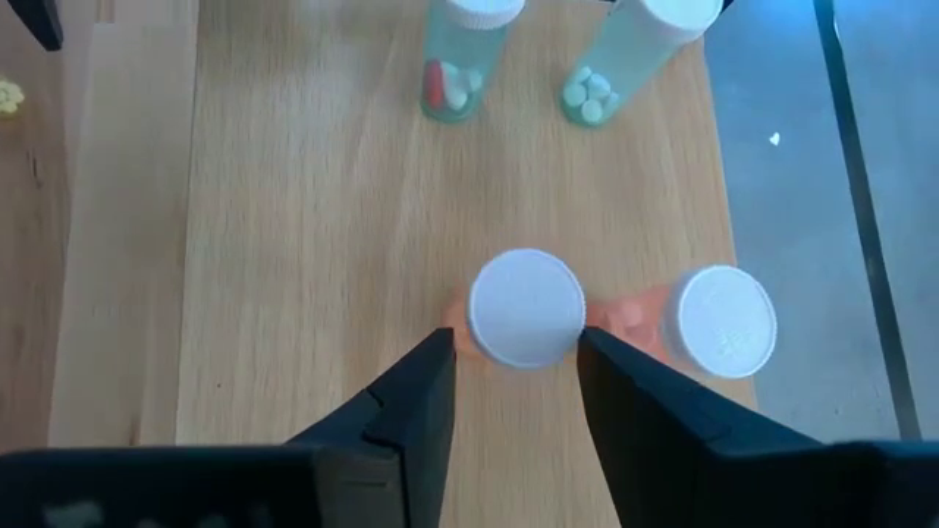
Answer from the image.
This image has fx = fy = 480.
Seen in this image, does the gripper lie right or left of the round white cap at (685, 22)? left
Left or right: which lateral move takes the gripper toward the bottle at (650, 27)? right
